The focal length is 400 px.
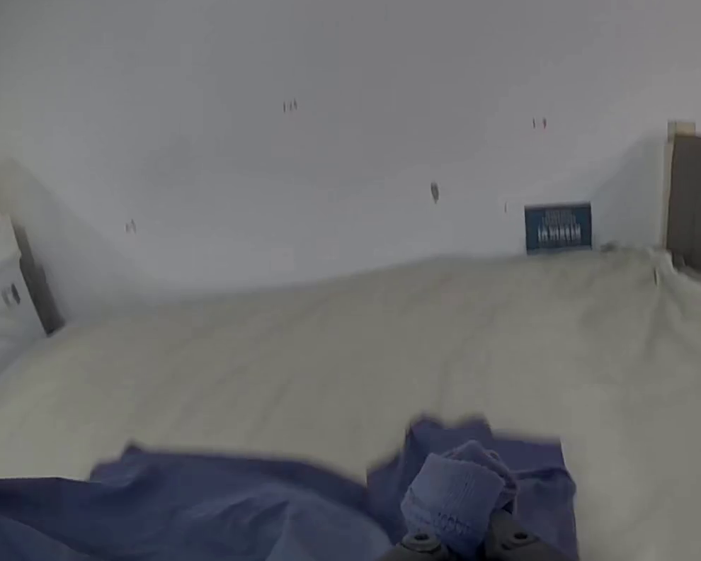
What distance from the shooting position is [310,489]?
1.214ft

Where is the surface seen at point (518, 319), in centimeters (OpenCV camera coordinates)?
(27.3, 6.1, 61.6)

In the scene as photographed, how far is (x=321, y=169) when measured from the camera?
41.38 inches

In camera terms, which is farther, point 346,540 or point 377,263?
point 377,263

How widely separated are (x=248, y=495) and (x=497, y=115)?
0.928m

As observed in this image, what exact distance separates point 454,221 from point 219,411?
2.372 ft

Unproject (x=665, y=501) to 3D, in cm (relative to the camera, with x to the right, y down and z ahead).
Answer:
(26.4, 19.2, 23.5)

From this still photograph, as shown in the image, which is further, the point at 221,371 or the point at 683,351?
the point at 221,371

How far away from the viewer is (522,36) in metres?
0.808

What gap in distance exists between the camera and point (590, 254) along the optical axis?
840mm

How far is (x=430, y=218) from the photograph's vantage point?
40.27 inches

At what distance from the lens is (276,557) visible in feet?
0.960

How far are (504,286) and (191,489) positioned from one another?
2.130 ft

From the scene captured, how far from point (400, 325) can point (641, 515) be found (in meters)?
0.505

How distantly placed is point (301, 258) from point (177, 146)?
0.516m

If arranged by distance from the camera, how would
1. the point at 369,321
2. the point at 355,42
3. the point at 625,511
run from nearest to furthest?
1. the point at 625,511
2. the point at 369,321
3. the point at 355,42

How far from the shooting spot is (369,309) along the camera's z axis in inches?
31.44

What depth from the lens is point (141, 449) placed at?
0.519 m

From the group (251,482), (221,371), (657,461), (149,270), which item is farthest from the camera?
(149,270)

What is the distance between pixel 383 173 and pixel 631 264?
63.4cm

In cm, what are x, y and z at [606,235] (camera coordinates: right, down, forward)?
(66.0, -14.0, 90.8)

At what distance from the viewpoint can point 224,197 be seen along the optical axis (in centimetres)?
114.4

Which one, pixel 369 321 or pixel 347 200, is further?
pixel 347 200
